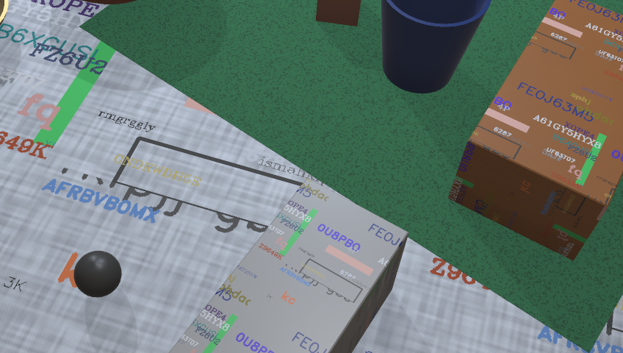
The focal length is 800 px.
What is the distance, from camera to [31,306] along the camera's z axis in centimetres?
49.4

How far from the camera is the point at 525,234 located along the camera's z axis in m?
0.543

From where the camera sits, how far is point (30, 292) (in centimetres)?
50.0

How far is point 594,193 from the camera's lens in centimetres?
48.8

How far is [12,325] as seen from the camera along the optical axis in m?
0.486

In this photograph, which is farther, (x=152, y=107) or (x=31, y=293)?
(x=152, y=107)

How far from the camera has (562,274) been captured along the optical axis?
0.530 metres

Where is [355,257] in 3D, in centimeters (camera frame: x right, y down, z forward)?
(2.5, 4.6, 44.6)

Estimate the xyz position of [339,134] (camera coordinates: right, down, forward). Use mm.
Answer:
(20, -31, 590)

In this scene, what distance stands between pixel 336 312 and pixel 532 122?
19.4 centimetres

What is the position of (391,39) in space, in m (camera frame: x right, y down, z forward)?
(0.059, -0.100, 0.582)

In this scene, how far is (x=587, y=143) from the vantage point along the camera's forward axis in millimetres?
512

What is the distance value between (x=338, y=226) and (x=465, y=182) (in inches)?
4.79

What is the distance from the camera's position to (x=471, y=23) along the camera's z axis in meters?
0.553

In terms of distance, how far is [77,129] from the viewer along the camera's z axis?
57.8 cm

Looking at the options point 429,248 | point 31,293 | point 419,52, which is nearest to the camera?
point 31,293

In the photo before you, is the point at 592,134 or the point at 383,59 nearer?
the point at 592,134

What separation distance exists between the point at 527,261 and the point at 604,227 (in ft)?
0.217

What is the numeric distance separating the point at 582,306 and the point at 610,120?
123 millimetres

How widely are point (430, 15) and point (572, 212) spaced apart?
8.17 inches

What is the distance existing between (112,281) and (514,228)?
0.882 ft

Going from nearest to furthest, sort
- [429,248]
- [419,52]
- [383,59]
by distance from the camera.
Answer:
[429,248] → [419,52] → [383,59]
